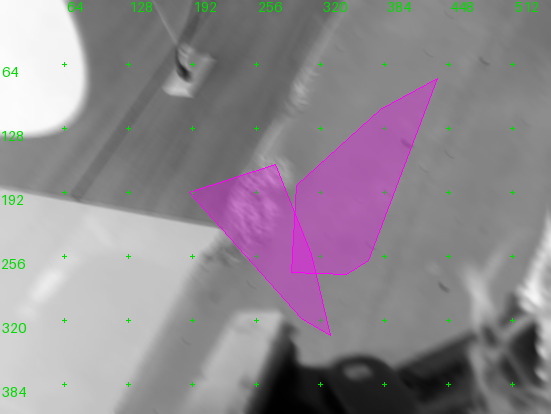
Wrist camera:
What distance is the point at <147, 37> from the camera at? approx. 2262 mm
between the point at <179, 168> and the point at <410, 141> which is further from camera the point at <179, 168>
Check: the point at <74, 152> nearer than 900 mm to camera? no
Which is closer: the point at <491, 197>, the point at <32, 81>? the point at <491, 197>
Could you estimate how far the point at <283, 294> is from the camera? approx. 775 mm
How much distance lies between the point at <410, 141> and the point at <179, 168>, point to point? approx. 1128 mm
